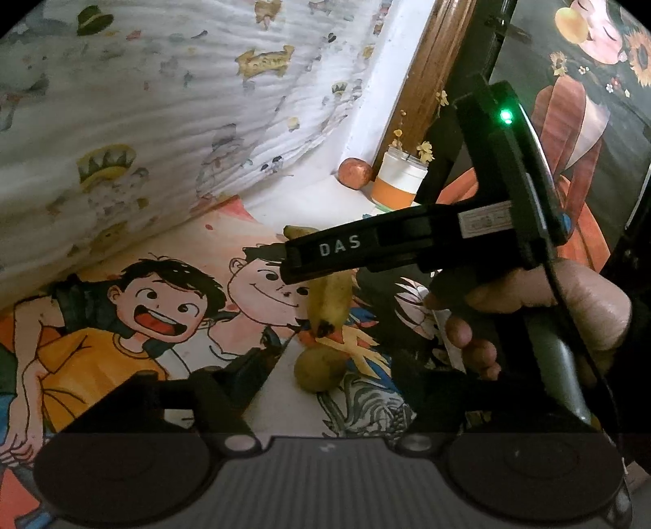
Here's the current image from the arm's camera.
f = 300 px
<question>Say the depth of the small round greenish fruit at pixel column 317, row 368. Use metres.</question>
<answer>0.153 m</answer>
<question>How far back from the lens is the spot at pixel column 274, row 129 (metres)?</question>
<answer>0.266 m</answer>
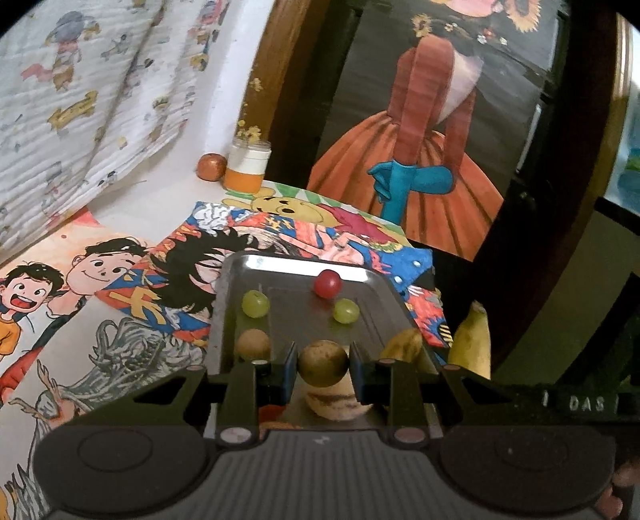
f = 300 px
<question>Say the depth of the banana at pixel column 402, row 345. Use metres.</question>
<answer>0.239 m</answer>
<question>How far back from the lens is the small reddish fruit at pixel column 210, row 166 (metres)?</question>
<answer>0.550 m</answer>
